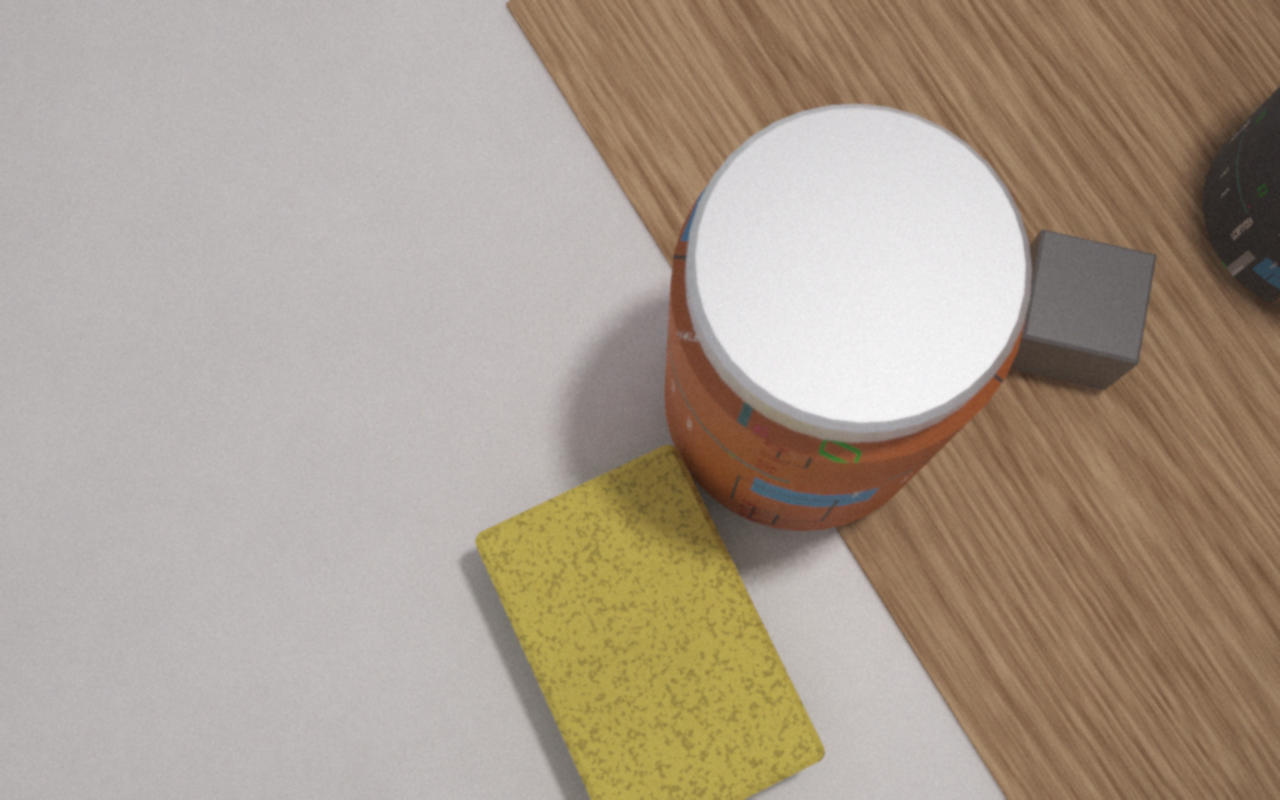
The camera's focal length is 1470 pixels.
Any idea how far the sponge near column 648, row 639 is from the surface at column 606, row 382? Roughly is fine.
9 cm
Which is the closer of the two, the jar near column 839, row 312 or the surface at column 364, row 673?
the jar near column 839, row 312
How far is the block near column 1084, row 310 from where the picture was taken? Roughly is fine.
43 cm
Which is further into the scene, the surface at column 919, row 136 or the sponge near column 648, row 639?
the sponge near column 648, row 639
